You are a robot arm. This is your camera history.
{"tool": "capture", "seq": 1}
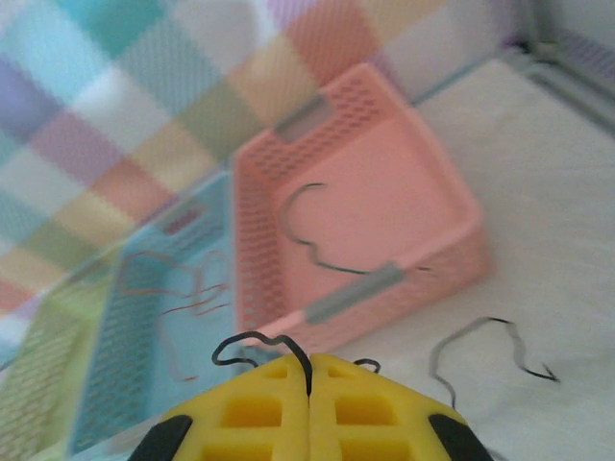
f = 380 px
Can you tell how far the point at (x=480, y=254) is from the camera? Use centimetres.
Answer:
27.5 cm
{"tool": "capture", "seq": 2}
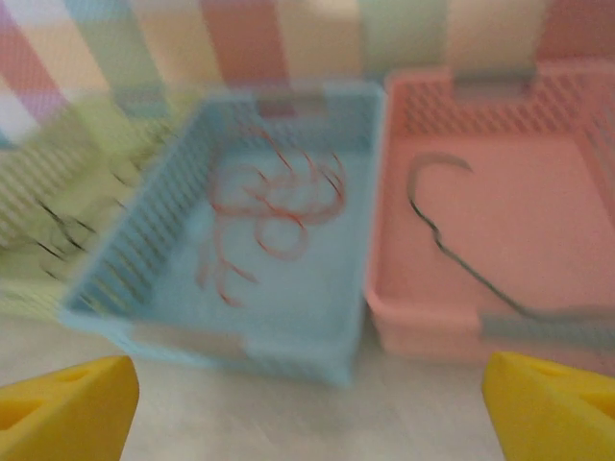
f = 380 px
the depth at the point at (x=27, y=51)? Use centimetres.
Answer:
50.6 cm
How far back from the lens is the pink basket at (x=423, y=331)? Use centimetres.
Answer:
22.9 cm
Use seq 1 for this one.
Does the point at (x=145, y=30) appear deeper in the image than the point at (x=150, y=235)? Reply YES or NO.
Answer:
NO
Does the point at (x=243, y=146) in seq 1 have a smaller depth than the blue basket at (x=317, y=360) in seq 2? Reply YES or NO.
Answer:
NO
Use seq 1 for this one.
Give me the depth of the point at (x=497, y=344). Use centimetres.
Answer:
27.2 cm
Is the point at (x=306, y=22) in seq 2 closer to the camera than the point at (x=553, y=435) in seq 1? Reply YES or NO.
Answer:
NO
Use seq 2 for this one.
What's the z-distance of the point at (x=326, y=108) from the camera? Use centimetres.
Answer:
40.8 cm
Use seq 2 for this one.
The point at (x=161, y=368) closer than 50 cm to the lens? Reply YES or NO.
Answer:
YES
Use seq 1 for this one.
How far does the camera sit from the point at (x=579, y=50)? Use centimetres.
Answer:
40.7 cm
